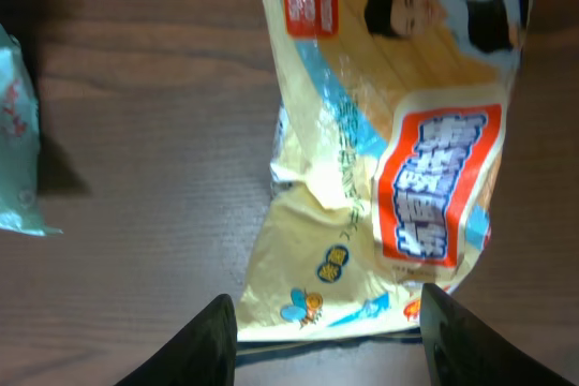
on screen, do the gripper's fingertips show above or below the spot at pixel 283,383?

The gripper's fingertips appear above the spot at pixel 283,383 in the photo.

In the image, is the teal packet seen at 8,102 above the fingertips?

Yes.

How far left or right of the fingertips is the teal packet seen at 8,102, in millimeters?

Something like 152 millimeters to the left.

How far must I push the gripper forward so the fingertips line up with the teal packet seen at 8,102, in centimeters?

Something like 9.8 centimeters.

